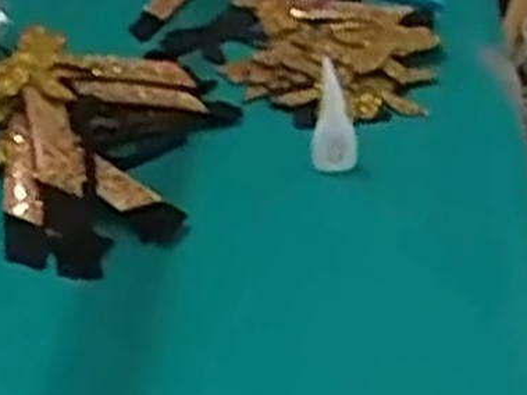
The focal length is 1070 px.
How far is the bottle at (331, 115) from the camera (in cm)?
80.0
